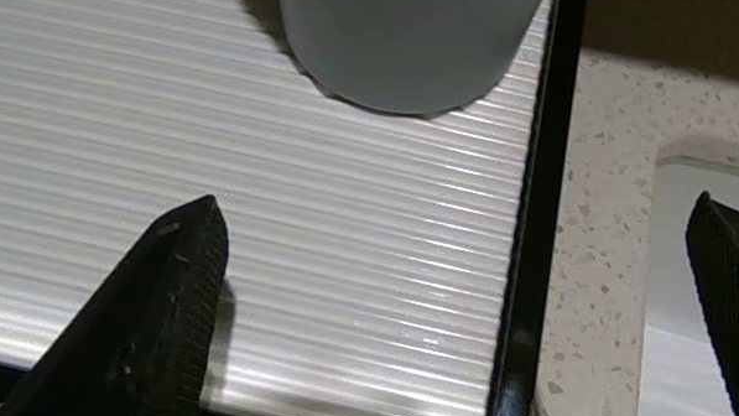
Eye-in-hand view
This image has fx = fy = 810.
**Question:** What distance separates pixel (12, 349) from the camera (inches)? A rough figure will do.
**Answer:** ~6 inches

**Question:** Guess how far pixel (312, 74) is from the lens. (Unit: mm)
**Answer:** ~192 millimetres

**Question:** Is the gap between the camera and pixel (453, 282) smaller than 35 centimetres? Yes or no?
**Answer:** yes

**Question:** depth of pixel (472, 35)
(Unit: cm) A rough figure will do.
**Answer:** ~17 centimetres

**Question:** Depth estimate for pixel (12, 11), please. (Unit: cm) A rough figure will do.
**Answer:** ~20 centimetres

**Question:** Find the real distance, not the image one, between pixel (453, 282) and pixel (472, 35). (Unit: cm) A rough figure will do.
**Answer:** ~5 centimetres

